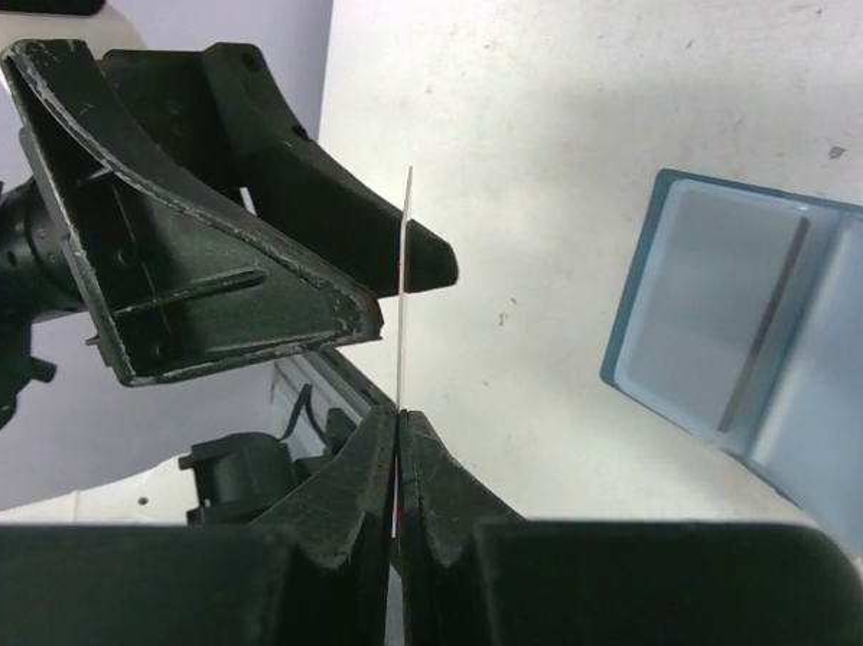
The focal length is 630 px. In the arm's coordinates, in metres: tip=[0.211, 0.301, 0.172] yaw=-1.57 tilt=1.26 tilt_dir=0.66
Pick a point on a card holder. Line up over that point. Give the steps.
Card holder: pixel (784, 316)
Spot straight below the gripper: (780, 392)
Offset right in the picture ≈ 0.001 m
Offset up in the picture ≈ 0.027 m
Picture right, in the arm's axes = (cos(yaw), sin(yaw)) = (cos(-1.57), sin(-1.57)) = (0.001, -1.000)
Picture up, in the arm's axes = (-sin(yaw), cos(yaw)) = (1.000, 0.001)
Move = offset right × picture right + offset up × picture up = 0.001 × (0.001, -1.000) + 0.027 × (1.000, 0.001) = (0.027, -0.001) m
Goal = tip + move = (0.211, 0.301) + (0.027, -0.001) = (0.238, 0.300) m
Length of the move = √(0.027² + (-0.001)²) = 0.027 m
Lined up already (within 0.02 m)? 0.027 ≥ 0.02, so no
